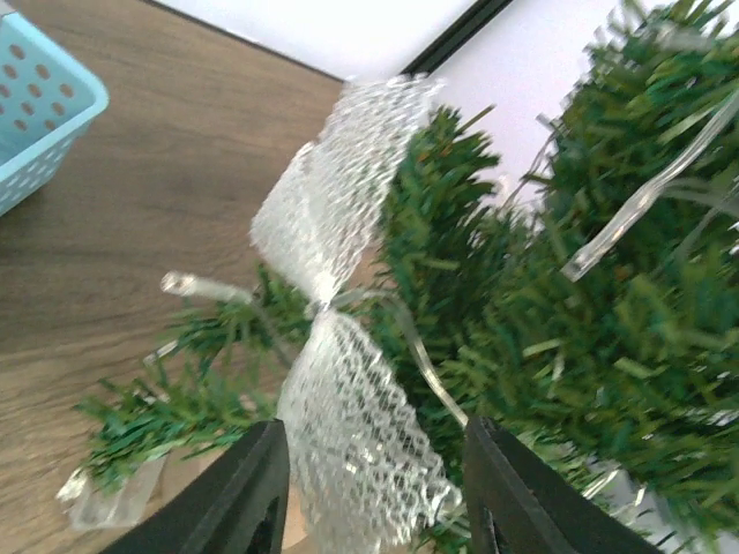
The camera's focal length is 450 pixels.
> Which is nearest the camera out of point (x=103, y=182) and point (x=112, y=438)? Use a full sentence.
Of the two, point (x=103, y=182) and point (x=112, y=438), the one nearest the camera is point (x=112, y=438).
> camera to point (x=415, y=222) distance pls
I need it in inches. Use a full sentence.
Along the camera's viewing axis, point (x=415, y=222) is 5.6 inches out.
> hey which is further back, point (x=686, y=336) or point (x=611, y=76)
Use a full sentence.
Of point (x=686, y=336) and point (x=611, y=76), the one with the larger depth is point (x=611, y=76).
